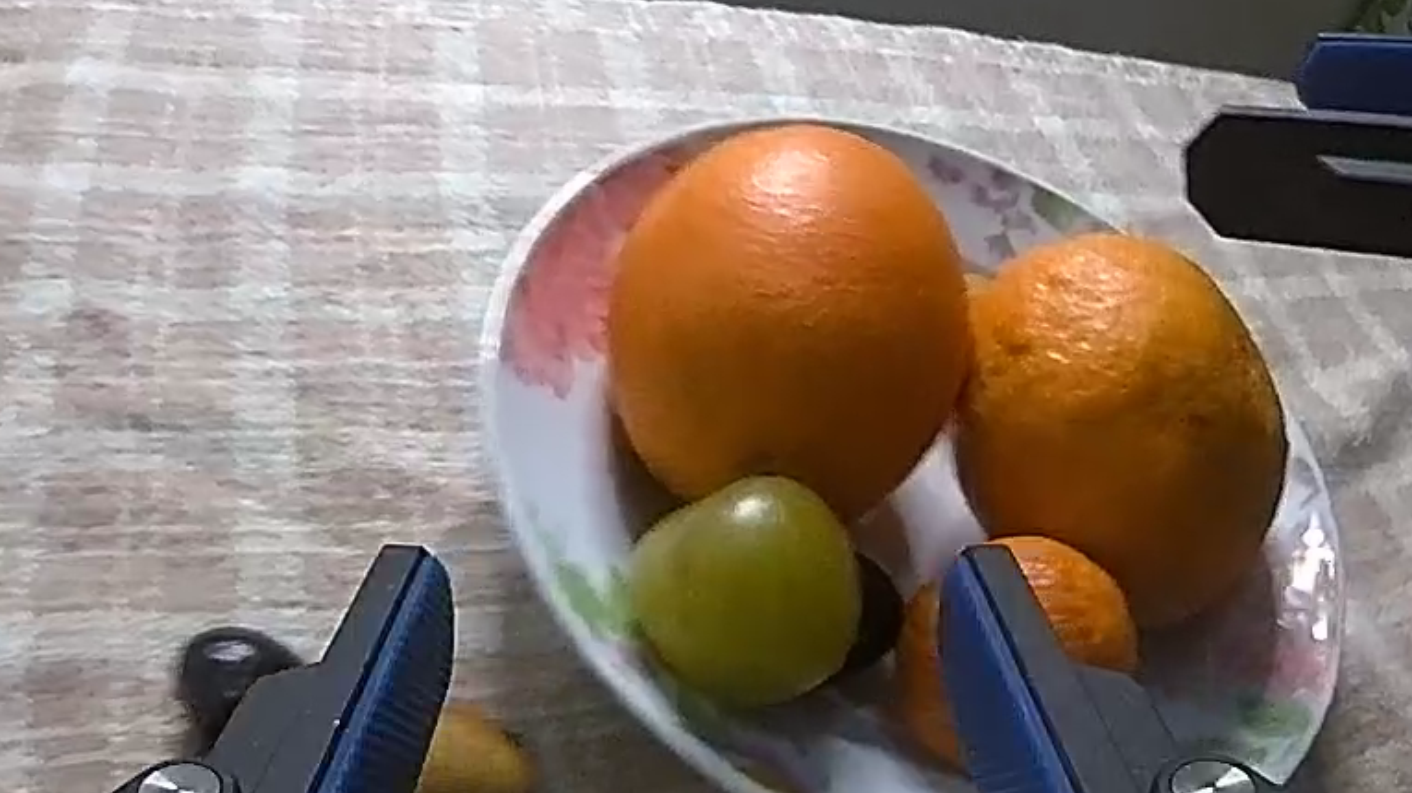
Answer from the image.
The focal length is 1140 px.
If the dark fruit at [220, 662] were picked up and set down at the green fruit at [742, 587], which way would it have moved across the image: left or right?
Right

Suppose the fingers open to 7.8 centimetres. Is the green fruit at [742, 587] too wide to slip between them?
No

